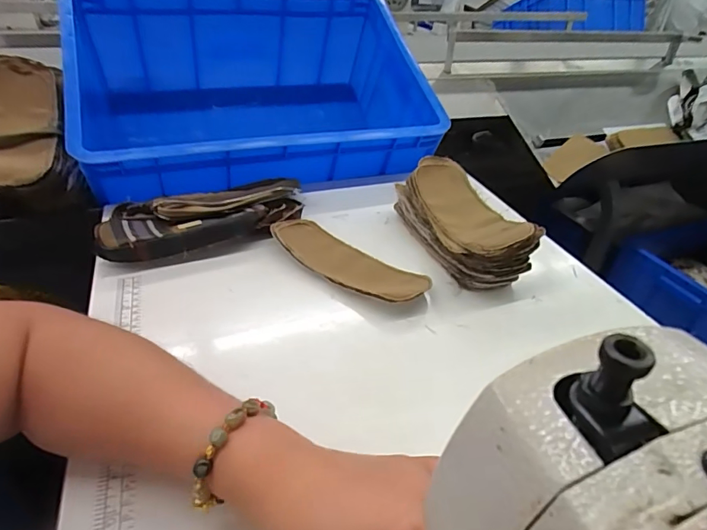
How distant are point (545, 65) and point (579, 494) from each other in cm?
131.6

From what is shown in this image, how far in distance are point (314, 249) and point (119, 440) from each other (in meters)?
0.295

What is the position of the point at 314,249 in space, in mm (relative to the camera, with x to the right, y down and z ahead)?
(-45, -18, 528)

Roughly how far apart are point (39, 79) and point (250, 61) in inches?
14.39

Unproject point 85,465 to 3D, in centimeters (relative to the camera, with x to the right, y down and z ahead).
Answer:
(-18.2, 13.6, 30.6)

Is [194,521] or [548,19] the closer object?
[194,521]

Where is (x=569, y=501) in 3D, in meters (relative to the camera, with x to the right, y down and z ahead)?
(0.043, 0.047, 0.090)

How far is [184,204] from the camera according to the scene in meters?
0.534

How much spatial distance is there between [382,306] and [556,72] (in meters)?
1.023

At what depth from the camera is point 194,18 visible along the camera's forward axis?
0.759m

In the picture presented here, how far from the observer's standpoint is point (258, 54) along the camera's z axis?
83.8 centimetres

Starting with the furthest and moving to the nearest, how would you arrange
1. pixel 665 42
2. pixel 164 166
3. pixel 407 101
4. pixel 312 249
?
pixel 665 42, pixel 407 101, pixel 164 166, pixel 312 249

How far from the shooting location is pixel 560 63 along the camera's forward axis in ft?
3.837

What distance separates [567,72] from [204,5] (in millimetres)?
913

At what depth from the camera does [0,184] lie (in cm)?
50.8

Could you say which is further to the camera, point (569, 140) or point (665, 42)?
point (665, 42)

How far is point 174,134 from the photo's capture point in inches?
32.99

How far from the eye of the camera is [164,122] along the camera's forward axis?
83.6cm

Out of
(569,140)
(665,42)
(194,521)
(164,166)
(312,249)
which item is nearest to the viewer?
(194,521)

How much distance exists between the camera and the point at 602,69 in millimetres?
1229

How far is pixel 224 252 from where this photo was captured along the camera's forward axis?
0.517 meters

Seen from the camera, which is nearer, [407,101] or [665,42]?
[407,101]

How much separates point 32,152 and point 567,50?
47.14 inches
